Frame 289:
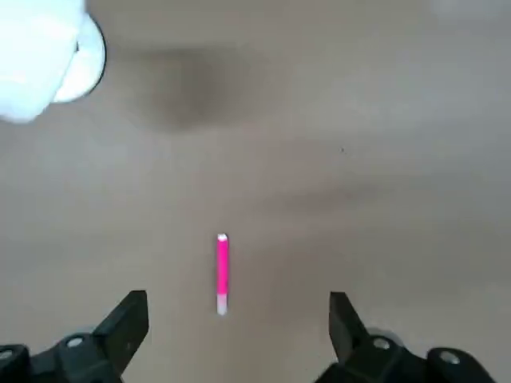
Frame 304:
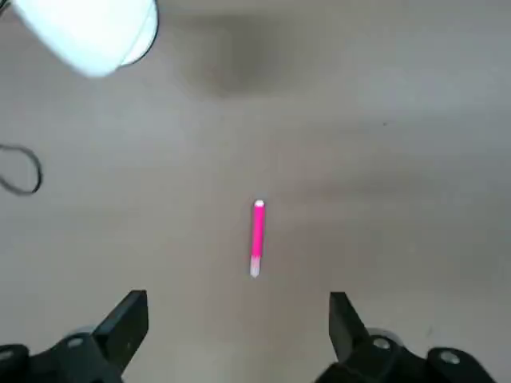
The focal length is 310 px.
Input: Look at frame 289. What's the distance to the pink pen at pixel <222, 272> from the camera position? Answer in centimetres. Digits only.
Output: 49.4
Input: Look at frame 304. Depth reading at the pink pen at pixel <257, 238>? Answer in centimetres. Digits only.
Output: 52.0
